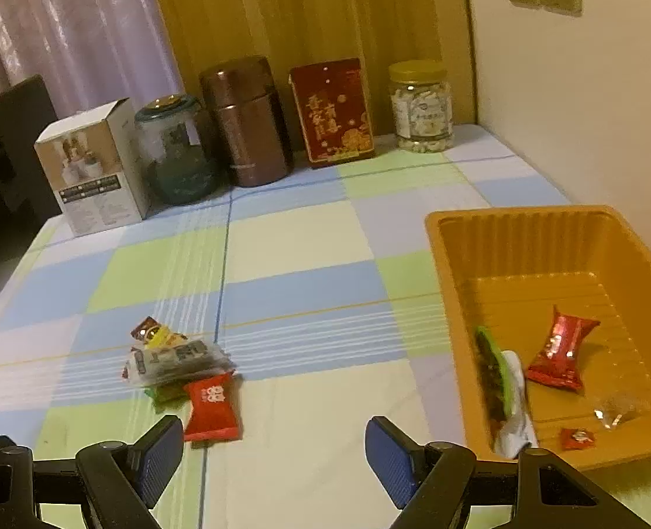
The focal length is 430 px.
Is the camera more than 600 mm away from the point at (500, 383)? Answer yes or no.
No
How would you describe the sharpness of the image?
The image is somewhat soft, and fine print is difficult to read.
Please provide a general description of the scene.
Two black gripper assemblies extend into view from the bottom of the photo, above a table on which several small wrapped items lie in a pile and in a plastic tray. A box, a few containers and a red packet with gold decoration stand along the back of the table. A wooden panel, a pale wall and a light purple curtain are visible behind them.
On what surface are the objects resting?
A table with a checked cloth
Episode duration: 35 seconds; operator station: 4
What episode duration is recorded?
The recorded episode duration is 35 seconds.
